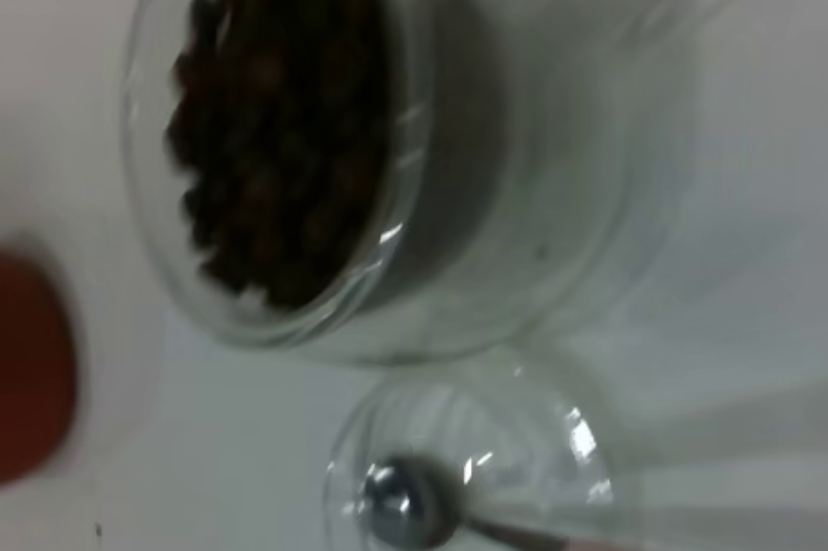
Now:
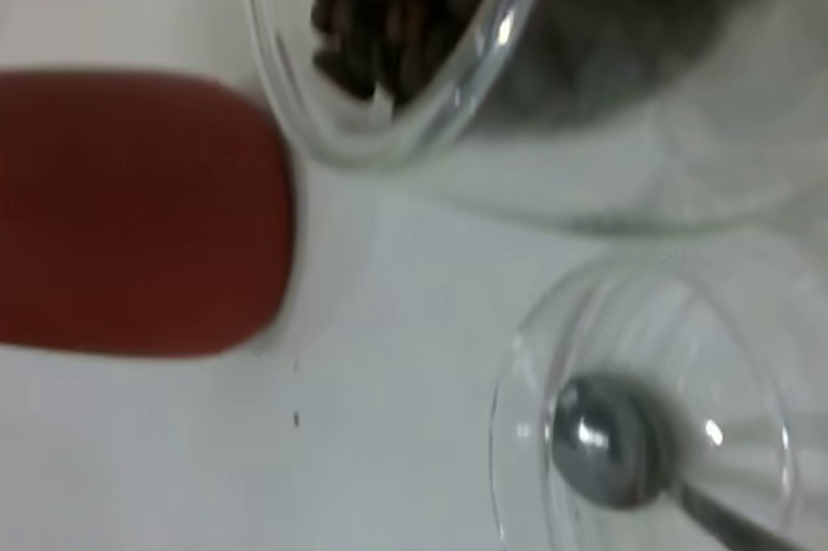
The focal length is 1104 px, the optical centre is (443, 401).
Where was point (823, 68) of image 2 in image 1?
[516, 247]
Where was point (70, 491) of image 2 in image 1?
out of view
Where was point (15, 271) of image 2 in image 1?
out of view
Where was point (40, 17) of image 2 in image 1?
out of view
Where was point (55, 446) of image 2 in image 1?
out of view
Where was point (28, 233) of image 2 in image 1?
out of view
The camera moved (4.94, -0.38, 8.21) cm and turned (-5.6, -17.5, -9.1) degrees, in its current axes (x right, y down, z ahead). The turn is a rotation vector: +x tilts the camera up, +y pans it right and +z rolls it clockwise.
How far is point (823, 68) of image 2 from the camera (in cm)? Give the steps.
In image 1: (516, 247)
Lens distortion: small
Corrected for the turn = (516, 247) rotated by (5.6, 17.5, 9.1) degrees = (913, 162)
Disparity in y = 162 − 68 = 94 px
Pixels from centre = 162 − 401 = -239 px
Depth = (focal length × move down − pixels from centre × move ahead) ÷ disparity = (1104 × (-0.38) − (-239) × 8.21) ÷ 94 = (-419.52 − (-1962.19)) ÷ 94 = 1542.67 ÷ 94 = 16.4 cm
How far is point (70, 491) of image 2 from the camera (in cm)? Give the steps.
In image 1: out of view, so can't triangulate
Depth ≈ 63.2 cm
